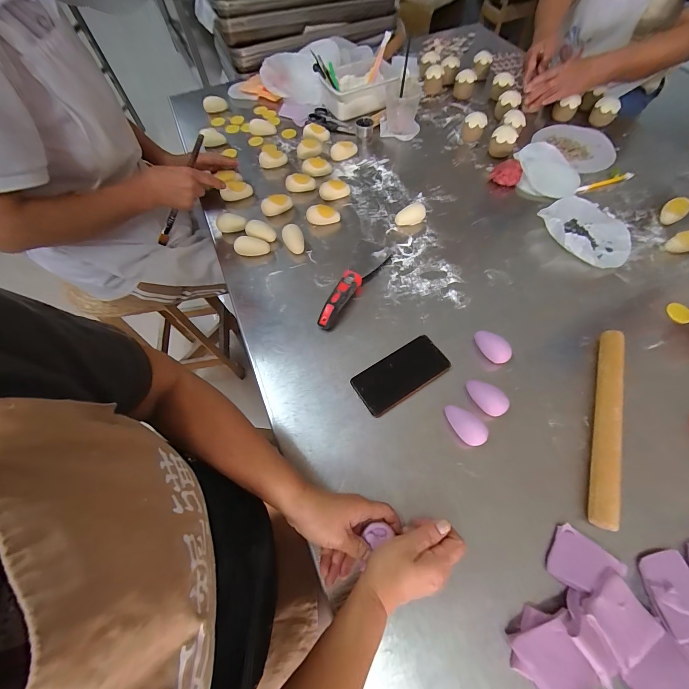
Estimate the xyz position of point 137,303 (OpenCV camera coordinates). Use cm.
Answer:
(-49.2, -9.8, 73.8)

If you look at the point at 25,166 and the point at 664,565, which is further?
the point at 25,166

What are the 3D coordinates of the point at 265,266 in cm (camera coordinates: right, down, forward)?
(-16.4, -16.1, 64.3)

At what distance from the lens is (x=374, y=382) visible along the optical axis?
50.8cm

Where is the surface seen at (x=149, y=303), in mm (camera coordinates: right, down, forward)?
(-470, -100, 750)

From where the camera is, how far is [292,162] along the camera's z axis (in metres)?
0.812

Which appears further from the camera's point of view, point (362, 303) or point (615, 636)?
point (362, 303)

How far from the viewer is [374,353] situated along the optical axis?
53.3 centimetres

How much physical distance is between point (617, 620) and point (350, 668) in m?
0.309

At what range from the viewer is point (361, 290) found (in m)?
0.608

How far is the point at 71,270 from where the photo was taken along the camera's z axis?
0.607m

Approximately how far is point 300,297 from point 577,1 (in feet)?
3.893

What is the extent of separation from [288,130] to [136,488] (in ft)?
3.162

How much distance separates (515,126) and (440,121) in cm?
20.0

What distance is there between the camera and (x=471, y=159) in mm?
802

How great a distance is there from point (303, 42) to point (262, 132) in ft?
1.496

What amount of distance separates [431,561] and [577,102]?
1.123m

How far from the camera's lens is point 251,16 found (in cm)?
93.2

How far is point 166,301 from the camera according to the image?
2.461ft

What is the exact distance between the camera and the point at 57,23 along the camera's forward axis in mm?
462

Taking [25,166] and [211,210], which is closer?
[25,166]

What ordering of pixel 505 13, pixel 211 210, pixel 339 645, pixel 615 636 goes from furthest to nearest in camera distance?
pixel 505 13 → pixel 211 210 → pixel 615 636 → pixel 339 645

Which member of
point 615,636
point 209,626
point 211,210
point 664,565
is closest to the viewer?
point 209,626
